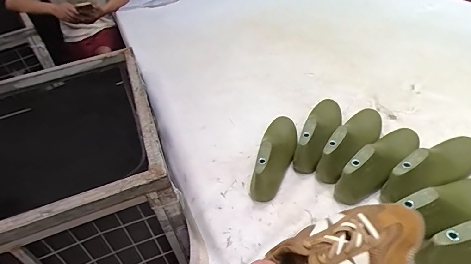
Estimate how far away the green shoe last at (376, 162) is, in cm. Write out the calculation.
Edges: (407, 128), (337, 201)
Actual size ≈ 20.7 cm
Size in the image = sqrt((407 - 337)^2 + (201 - 128)^2) = 101 px
Focal length ≈ 310 px
Distance from the camera = focal length * actual size / size in the image = 310 * 20.7 / 101 = 63.5 cm
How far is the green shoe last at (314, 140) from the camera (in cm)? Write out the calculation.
Edges: (335, 101), (295, 171)
Actual size ≈ 18.9 cm
Size in the image = sqrt((335 - 295)^2 + (171 - 101)^2) = 81 px
Distance from the camera = focal length * actual size / size in the image = 310 * 18.9 / 81 = 72.3 cm
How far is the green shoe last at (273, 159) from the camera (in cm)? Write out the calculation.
Edges: (287, 117), (259, 201)
Actual size ≈ 19.9 cm
Size in the image = sqrt((287 - 259)^2 + (201 - 117)^2) = 89 px
Distance from the camera = focal length * actual size / size in the image = 310 * 19.9 / 89 = 69.3 cm
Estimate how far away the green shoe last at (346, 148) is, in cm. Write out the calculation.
Edges: (378, 112), (315, 176)
Actual size ≈ 19.9 cm
Size in the image = sqrt((378 - 315)^2 + (176 - 112)^2) = 90 px
Distance from the camera = focal length * actual size / size in the image = 310 * 19.9 / 90 = 68.5 cm
